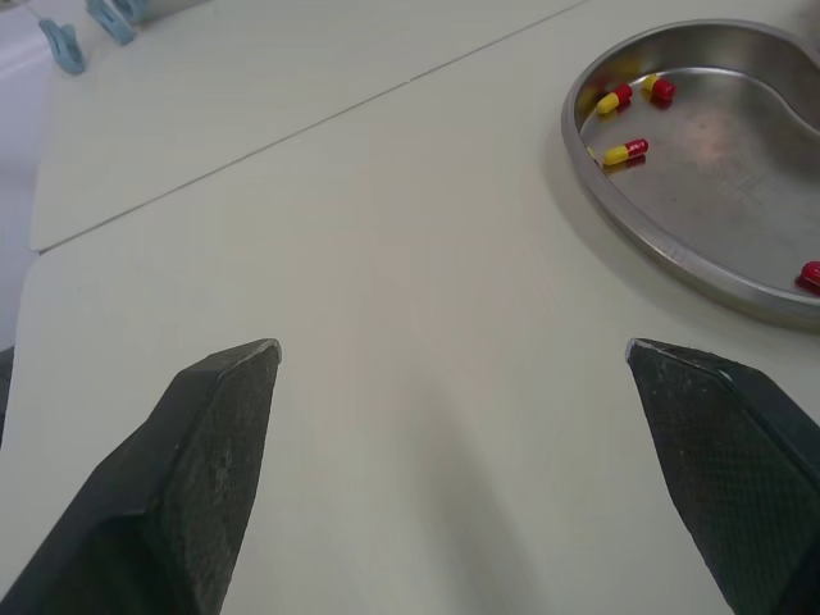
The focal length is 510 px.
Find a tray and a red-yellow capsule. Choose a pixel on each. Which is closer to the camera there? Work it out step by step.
Tray: at (721, 201), depth ≈ 22.1 cm
Red-yellow capsule: at (633, 147), depth ≈ 24.4 cm
Compare the depths: 22.1 < 24.4
Closer to the camera: tray
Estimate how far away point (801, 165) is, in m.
0.221
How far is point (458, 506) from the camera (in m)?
0.176
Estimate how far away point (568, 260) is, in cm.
22.1
